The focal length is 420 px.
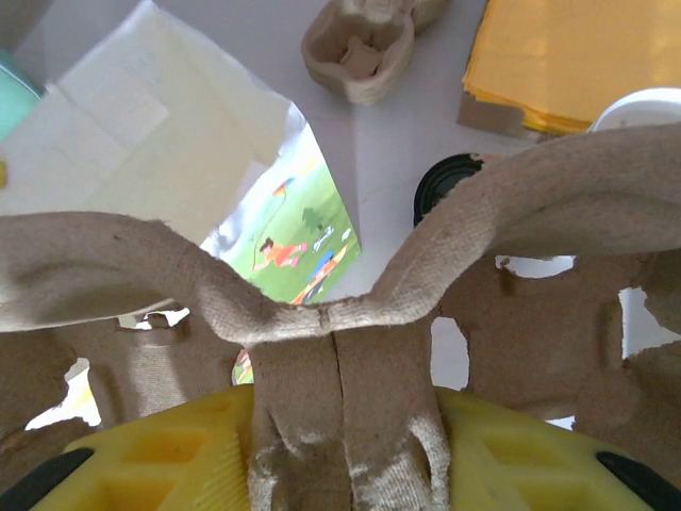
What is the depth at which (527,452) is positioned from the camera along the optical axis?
71 mm

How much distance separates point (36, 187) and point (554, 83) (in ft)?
1.413

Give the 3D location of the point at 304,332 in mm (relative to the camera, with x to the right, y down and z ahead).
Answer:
(-5, 12, 66)

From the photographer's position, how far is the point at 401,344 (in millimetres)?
69

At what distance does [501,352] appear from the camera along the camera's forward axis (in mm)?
93

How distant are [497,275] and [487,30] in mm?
422

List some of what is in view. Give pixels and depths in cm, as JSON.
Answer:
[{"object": "carrier", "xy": [553, 209], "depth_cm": 6.7}]

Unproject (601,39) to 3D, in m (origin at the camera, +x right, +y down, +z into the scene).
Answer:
(0.256, -0.210, 0.403)

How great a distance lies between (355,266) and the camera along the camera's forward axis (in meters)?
0.440

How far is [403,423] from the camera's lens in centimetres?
6.7

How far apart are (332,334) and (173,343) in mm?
46

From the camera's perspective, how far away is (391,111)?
18.82 inches

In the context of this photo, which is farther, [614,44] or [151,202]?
[614,44]

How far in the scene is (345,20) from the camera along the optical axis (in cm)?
45.0

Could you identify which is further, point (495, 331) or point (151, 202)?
point (151, 202)

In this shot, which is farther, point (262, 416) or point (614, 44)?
point (614, 44)

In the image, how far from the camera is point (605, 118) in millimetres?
277

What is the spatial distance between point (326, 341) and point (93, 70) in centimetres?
23.6
